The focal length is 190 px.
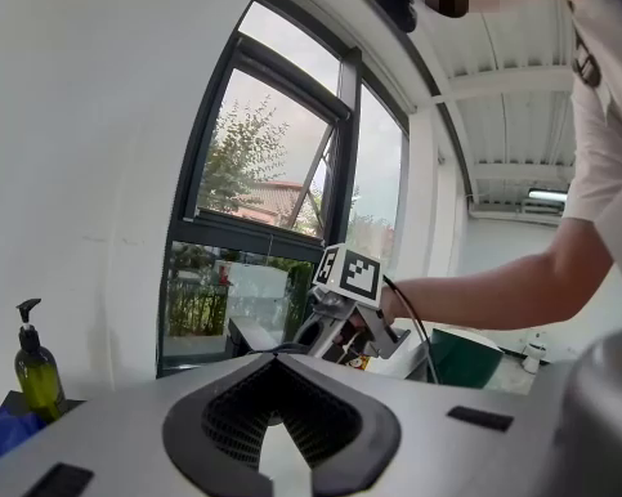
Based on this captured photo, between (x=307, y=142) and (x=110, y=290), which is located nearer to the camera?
(x=110, y=290)

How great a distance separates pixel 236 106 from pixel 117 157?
0.631m

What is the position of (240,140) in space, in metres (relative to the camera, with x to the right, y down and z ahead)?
(-0.273, -0.446, 0.708)

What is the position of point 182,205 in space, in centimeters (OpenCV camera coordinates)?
(-40.2, -14.5, 52.7)

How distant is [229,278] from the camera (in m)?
0.780

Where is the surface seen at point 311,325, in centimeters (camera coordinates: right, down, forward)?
(0.2, 11.1, 27.2)

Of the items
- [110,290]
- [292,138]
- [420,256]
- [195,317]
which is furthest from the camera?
[420,256]

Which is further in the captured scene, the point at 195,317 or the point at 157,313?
the point at 195,317

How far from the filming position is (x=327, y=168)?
104.7 cm

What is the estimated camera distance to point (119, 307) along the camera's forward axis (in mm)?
238

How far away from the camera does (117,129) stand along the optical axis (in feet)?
0.701

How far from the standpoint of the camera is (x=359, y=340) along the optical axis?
24.4 centimetres

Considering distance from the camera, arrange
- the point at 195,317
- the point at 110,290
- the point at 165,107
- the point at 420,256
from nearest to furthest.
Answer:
1. the point at 110,290
2. the point at 165,107
3. the point at 195,317
4. the point at 420,256

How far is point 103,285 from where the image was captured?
0.218 m

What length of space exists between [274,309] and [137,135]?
909 mm

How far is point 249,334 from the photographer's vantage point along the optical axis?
233 millimetres

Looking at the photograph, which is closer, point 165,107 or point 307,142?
point 165,107

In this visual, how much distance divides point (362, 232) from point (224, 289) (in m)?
1.060

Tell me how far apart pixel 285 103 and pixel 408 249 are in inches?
51.66

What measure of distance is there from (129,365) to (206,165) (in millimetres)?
667

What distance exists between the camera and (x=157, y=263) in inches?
11.32

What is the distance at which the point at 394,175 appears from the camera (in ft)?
5.881

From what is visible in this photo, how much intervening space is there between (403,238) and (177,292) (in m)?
1.584
